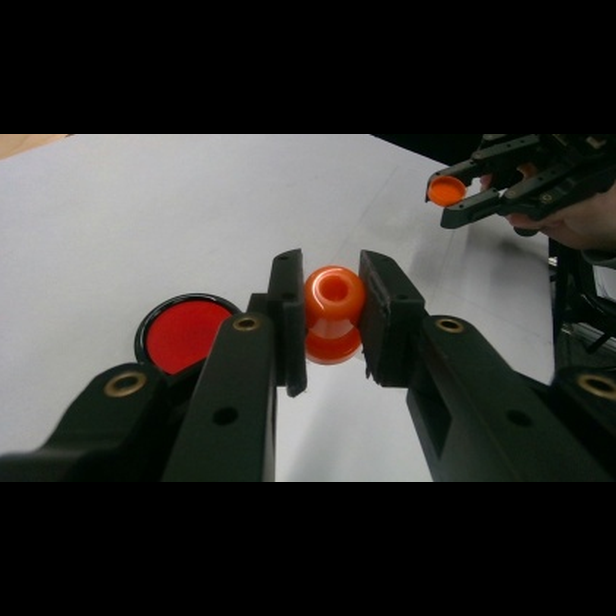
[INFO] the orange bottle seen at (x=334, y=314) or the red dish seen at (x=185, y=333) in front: The orange bottle.
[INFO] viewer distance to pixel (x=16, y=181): 26.4cm.
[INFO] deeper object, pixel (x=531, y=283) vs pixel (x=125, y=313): Pixel (x=531, y=283).
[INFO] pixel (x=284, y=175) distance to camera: 34.8cm.
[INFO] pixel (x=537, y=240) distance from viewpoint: 36.5cm.
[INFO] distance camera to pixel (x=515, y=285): 30.7cm.
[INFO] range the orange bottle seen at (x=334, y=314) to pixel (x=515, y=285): 28.9cm.
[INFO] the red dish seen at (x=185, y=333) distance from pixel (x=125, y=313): 4.9cm.
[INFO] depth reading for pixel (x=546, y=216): 23.3cm.
